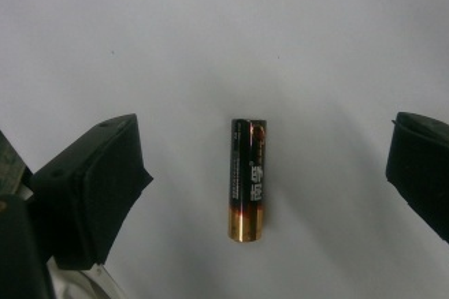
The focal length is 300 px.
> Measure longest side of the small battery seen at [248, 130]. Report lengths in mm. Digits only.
48
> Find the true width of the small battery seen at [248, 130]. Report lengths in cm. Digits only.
1.3
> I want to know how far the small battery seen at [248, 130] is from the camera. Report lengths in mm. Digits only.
115
